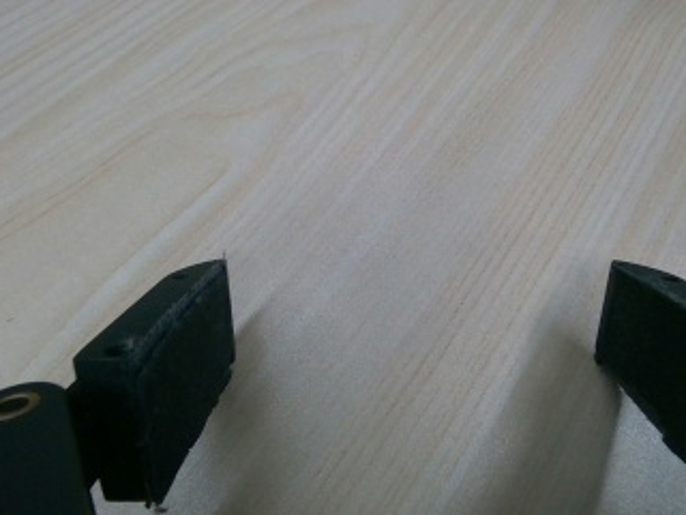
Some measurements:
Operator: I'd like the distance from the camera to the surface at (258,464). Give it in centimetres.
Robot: 9.4cm.
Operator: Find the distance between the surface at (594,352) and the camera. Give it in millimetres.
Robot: 99mm.
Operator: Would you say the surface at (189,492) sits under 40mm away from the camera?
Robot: No.
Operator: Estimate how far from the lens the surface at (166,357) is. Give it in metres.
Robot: 0.068m.
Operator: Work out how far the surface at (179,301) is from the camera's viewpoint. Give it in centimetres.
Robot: 7.5cm.
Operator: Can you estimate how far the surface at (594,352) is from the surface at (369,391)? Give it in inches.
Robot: 2.0in.
